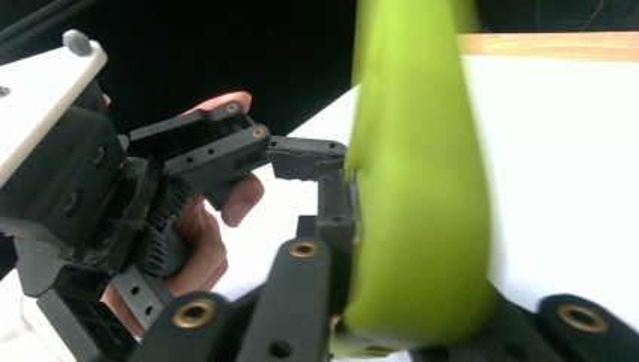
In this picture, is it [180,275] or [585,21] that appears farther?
[585,21]

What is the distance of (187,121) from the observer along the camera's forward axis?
0.153 meters

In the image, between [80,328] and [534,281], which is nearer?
[80,328]

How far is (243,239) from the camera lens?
1.244ft

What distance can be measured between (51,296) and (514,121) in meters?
0.373

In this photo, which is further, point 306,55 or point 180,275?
point 306,55

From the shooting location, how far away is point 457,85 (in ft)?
0.180

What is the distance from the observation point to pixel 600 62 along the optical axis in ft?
1.103

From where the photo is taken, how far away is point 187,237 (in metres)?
0.184

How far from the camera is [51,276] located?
118 mm

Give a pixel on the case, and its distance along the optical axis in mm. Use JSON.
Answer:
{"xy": [415, 187], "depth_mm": 50}

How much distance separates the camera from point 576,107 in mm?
304

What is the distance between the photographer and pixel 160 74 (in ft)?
2.790

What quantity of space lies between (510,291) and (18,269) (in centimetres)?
25.7

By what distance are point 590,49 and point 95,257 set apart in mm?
518

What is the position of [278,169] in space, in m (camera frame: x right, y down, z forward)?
(-0.020, -0.005, 0.158)

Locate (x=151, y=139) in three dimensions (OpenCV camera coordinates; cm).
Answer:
(-7.7, -1.9, 15.0)

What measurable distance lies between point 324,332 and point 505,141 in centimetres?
32.1
